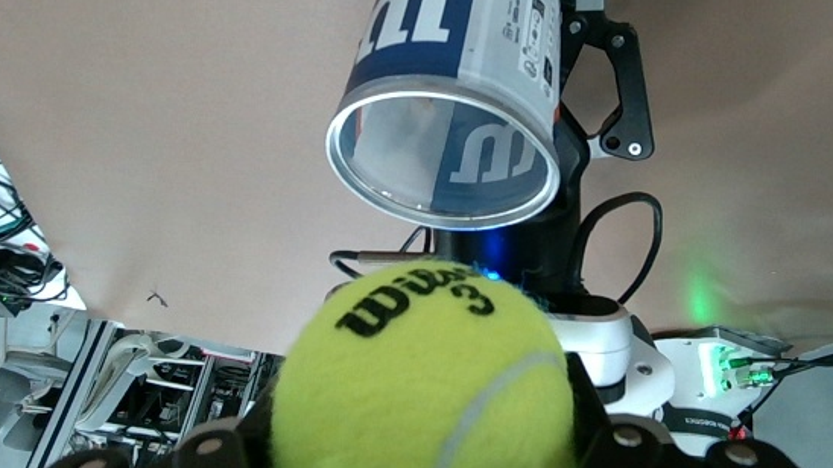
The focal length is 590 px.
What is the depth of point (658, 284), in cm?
77.7
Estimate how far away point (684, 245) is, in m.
0.675
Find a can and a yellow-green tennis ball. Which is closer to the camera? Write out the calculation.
Can: pixel (441, 134), depth ≈ 24.0 cm
Yellow-green tennis ball: pixel (424, 401), depth ≈ 11.8 cm
Depths: 11.8 < 24.0
Answer: yellow-green tennis ball
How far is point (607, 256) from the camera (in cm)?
72.7
